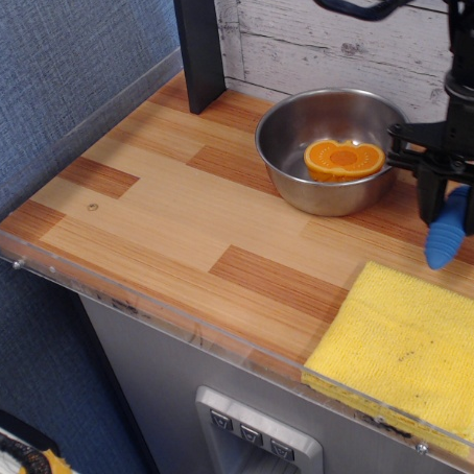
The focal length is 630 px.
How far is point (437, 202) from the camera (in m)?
0.445
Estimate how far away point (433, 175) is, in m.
0.414
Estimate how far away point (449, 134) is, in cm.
39.2
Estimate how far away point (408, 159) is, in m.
0.425
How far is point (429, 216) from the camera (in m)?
0.440
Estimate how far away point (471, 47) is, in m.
0.352
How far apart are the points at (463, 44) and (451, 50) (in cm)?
2.0
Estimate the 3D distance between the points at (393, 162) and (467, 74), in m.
0.088
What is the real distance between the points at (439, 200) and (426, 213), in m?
0.018
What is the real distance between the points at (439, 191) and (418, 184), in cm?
2.0
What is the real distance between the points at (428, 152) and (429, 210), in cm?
4.2
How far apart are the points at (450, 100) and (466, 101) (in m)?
0.016
